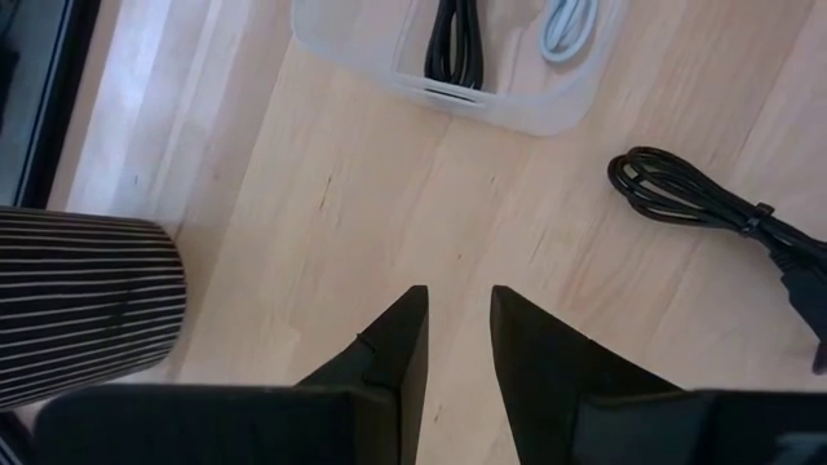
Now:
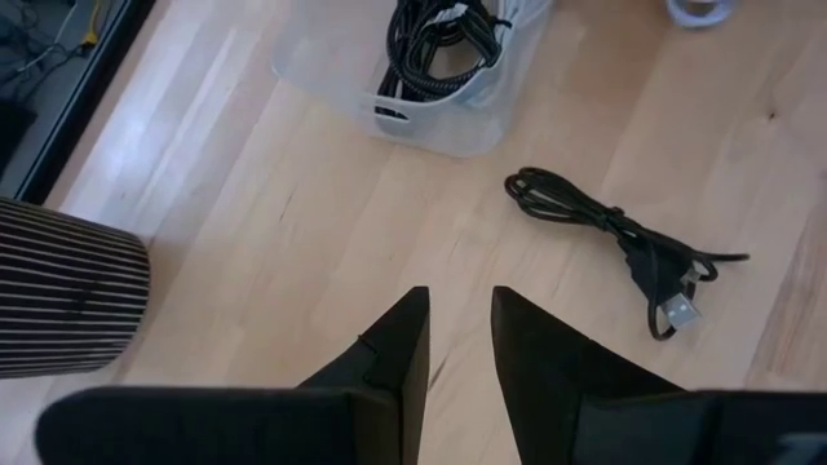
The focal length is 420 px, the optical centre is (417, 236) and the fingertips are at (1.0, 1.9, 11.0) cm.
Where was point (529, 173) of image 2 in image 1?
[640, 156]
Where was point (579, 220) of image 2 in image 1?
[710, 222]
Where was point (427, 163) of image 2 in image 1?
[497, 139]
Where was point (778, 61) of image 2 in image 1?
out of view
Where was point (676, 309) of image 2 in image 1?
out of view
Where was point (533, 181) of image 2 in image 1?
[646, 169]
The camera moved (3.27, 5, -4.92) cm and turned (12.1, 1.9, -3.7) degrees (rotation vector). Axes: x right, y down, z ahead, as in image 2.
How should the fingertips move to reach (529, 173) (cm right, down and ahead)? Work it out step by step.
In image 1: (640, 156)
Lens distortion: small
Corrected for the turn = (640, 156) rotated by (-12.1, -1.9, 3.7) degrees = (621, 260)
Disparity in x = 621 − 529 = 92 px
Pixels from centre = 621 − 417 = 204 px
Depth = (focal length × move right − pixels from centre × move ahead) / disparity = (420 × 3.27 − 204 × (-4.92)) / 92 = (1373.4 − (-1003.68)) / 92 = 2377.08 / 92 = 25.8 cm
Right of the camera = (x − centre x) × depth / focal length = (529 − 417) × 25.8 / 420 = 6.9 cm
Down from the camera = (y − centre y) × depth / focal length = (173 − 236) × 25.8 / 420 = -3.9 cm
Offset = (right, down, depth) − fingertips = (6.9, -3.9, 25.8) − (1.0, 1.9, 11.0) = (5.9, -5.8, 14.8) cm
Between the fingers? no
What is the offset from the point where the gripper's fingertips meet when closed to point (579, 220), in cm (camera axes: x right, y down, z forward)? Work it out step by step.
In image 1: (710, 222)
Lens distortion: small
Corrected for the turn = (710, 222) rotated by (-12.1, -1.9, 3.7) degrees = (693, 329)
Disparity in x = 693 − 579 = 114 px
Pixels from centre = 693 − 417 = 276 px
Depth = (focal length × move right − pixels from centre × move ahead) / disparity = (420 × 3.27 − 276 × (-4.92)) / 114 = (1373.4 − (-1357.92)) / 114 = 2731.32 / 114 = 24.0 cm
Right of the camera = (x − centre x) × depth / focal length = (579 − 417) × 24.0 / 420 = 9.3 cm
Down from the camera = (y − centre y) × depth / focal length = (220 − 236) × 24.0 / 420 = -0.9 cm
Offset = (right, down, depth) − fingertips = (9.3, -0.9, 24.0) − (1.0, 1.9, 11.0) = (8.3, -2.8, 13.0) cm
Between the fingers? no
